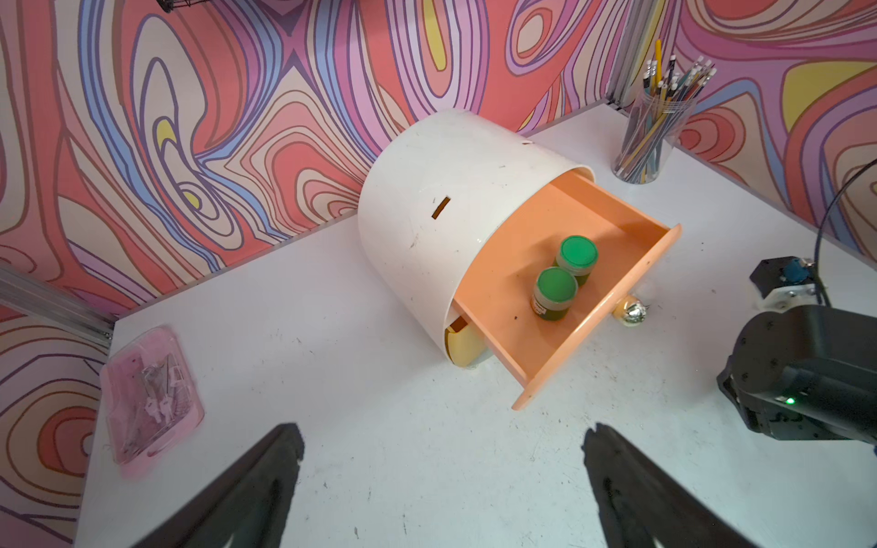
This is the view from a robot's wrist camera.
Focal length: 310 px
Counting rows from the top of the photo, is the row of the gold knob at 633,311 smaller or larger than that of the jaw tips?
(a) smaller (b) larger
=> a
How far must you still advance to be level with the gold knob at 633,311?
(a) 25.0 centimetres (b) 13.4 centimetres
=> b
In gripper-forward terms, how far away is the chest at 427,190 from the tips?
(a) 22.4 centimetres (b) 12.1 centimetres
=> a
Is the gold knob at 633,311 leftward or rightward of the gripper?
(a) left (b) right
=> b
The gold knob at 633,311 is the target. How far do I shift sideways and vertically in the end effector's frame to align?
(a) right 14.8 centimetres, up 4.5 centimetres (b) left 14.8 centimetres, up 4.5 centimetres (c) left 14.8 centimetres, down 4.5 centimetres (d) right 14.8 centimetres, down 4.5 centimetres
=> d
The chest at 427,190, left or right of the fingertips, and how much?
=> left 1.2 centimetres
